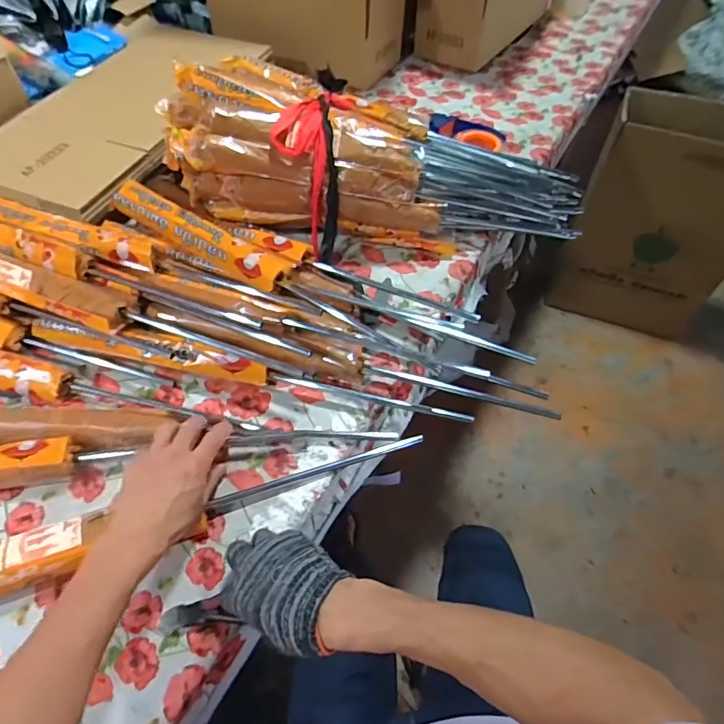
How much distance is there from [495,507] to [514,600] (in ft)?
2.281

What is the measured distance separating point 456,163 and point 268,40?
632mm

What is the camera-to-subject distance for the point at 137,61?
1.020 m

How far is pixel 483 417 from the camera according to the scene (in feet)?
4.698

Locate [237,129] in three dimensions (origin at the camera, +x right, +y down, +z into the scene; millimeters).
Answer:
(-167, -311, 674)

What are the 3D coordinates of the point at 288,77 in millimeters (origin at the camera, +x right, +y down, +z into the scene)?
(-110, -427, 757)

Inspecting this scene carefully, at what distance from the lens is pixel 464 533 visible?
33.40 inches

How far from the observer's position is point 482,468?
1.412 metres

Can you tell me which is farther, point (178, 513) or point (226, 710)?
point (226, 710)

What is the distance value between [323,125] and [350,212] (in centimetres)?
12.3

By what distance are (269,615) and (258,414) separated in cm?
25.2

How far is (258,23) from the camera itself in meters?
1.108

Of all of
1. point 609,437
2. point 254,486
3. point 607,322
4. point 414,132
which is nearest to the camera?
point 254,486

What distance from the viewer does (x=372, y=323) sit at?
2.332ft

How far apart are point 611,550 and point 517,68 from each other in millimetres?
1230

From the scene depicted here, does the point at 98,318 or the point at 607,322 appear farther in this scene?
the point at 607,322

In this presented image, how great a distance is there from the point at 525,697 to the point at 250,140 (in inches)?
26.76

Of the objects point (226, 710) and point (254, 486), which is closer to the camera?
point (254, 486)

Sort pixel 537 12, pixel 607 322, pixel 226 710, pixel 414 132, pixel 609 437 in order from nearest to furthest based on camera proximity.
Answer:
pixel 414 132 → pixel 226 710 → pixel 537 12 → pixel 609 437 → pixel 607 322

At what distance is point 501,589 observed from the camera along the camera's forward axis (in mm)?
711

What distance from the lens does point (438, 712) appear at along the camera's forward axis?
22.56 inches

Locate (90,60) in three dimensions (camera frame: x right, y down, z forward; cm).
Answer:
(-56.7, -63.0, 105.2)

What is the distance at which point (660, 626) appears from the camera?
1.274m
